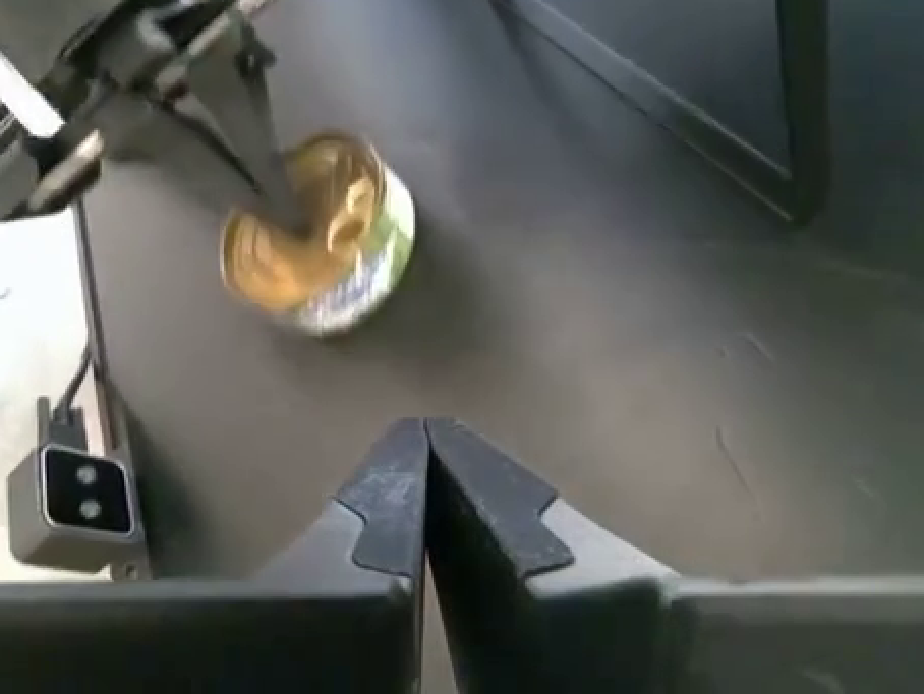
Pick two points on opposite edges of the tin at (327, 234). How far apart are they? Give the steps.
Actual size ≈ 8.1 cm
Opposite edges: (259, 308), (389, 170)
Size in the image = √((389 − 259)² + (308 − 170)²) = 190 px
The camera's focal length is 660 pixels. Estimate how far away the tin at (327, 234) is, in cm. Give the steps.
Depth = focal length × actual size ÷ size in the image = 660 × 8.1 ÷ 190 = 28.1 cm
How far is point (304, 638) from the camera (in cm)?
3.4
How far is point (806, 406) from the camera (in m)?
0.181
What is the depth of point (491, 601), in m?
0.067
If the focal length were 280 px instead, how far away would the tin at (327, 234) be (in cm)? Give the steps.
Depth = focal length × actual size ÷ size in the image = 280 × 8.1 ÷ 190 = 11.9 cm
